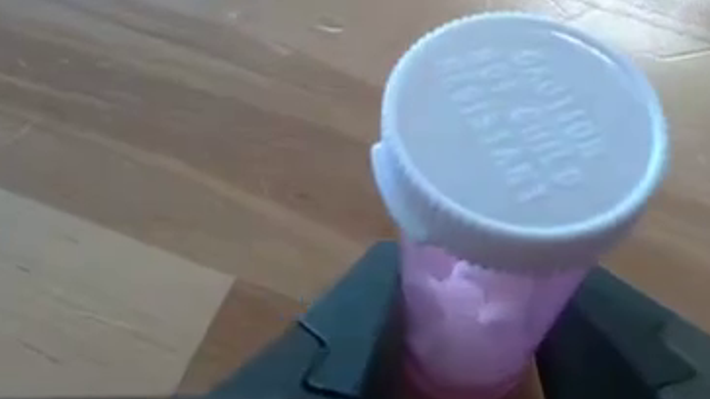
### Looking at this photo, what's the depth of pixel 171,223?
11.7 cm.

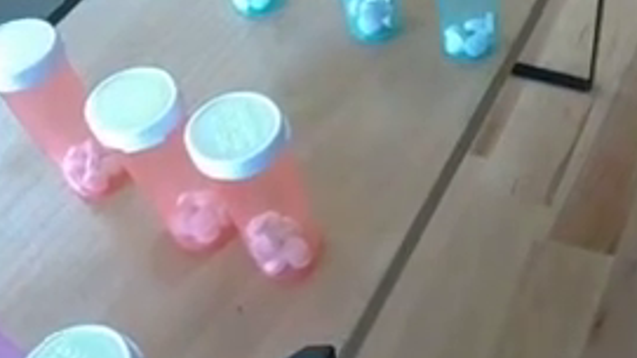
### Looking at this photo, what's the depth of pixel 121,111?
22.7 cm.

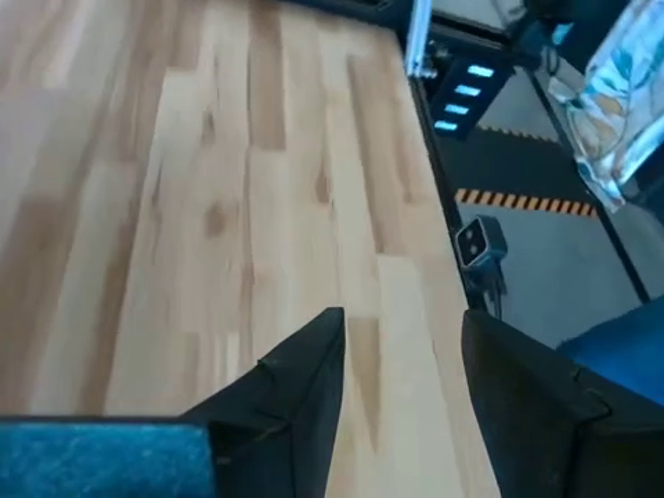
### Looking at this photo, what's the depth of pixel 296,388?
6.6 cm.

